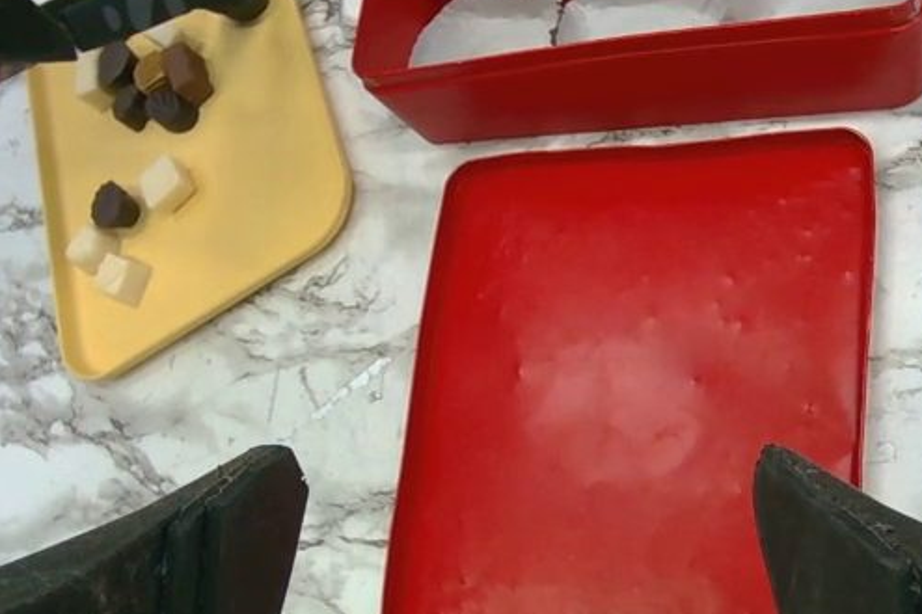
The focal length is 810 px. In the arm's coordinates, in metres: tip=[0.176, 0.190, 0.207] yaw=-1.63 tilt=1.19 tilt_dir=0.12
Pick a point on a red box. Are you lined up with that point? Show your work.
Red box: at (824, 62)
Where the gripper would land if it went straight down: (746, 535)
Gap right in the image ~ 0.052 m
Gap up in the image ~ 0.172 m
Image right, in the arm's axes = (cos(yaw), sin(yaw)) = (cos(-1.63), sin(-1.63)) = (-0.059, -0.998)
Image up, in the arm's axes = (-sin(yaw), cos(yaw)) = (0.998, -0.059)
Move = gap right * image right + gap up * image up = 0.052 * (-0.059, -0.998) + 0.172 * (0.998, -0.059) = (0.169, -0.062) m
Target = tip + move = (0.176, 0.190) + (0.169, -0.062) = (0.345, 0.128) m
Distance to move = sqrt(0.169**2 + (-0.062)**2) = 0.180 m
Lined up (within 0.02 m)? 0.180 >= 0.02, so no
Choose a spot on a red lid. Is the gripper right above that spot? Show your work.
Red lid: at (649, 317)
Where the gripper would land if it went straight down: (746, 535)
Gap right in the image ~ -0.035 m
Gap up in the image ~ 0.095 m
Image right, in the arm's axes = (cos(yaw), sin(yaw)) = (cos(-1.63), sin(-1.63)) = (-0.059, -0.998)
Image up, in the arm's axes = (-sin(yaw), cos(yaw)) = (0.998, -0.059)
Move = gap right * image right + gap up * image up = -0.035 * (-0.059, -0.998) + 0.095 * (0.998, -0.059) = (0.097, 0.029) m
Target = tip + move = (0.176, 0.190) + (0.097, 0.029) = (0.273, 0.219) m
Distance to move = sqrt(0.097**2 + 0.029**2) = 0.101 m
Lined up (within 0.02 m)? 0.101 >= 0.02, so no
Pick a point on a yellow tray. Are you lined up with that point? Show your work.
Yellow tray: at (259, 153)
Where the gripper would land if it went straight down: (746, 535)
Gap right in the image ~ -0.264 m
Gap up in the image ~ 0.230 m
Image right, in the arm's axes = (cos(yaw), sin(yaw)) = (cos(-1.63), sin(-1.63)) = (-0.059, -0.998)
Image up, in the arm's axes = (-sin(yaw), cos(yaw)) = (0.998, -0.059)
Move = gap right * image right + gap up * image up = -0.264 * (-0.059, -0.998) + 0.230 * (0.998, -0.059) = (0.245, 0.250) m
Target = tip + move = (0.176, 0.190) + (0.245, 0.250) = (0.421, 0.440) m
Distance to move = sqrt(0.245**2 + 0.250**2) = 0.350 m
Lined up (within 0.02 m)? 0.350 >= 0.02, so no
